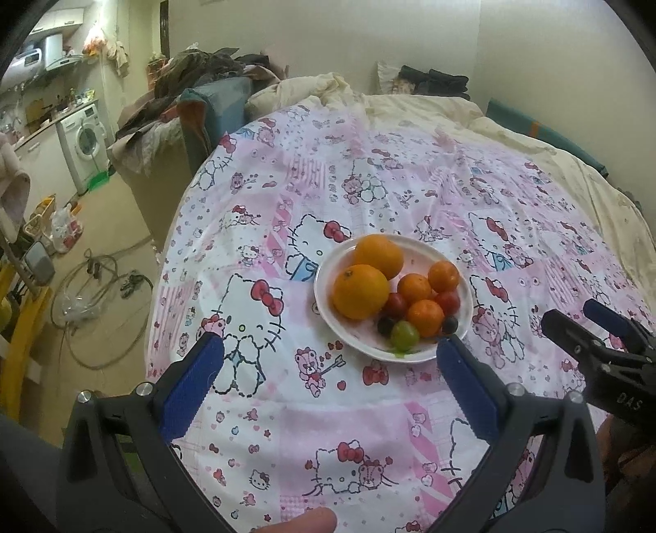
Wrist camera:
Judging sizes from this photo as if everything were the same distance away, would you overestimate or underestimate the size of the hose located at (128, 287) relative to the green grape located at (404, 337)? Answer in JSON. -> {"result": "underestimate"}
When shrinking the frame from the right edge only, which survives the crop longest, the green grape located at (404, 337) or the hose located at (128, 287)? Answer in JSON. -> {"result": "the hose"}
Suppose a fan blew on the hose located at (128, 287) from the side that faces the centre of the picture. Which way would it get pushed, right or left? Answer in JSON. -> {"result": "left"}
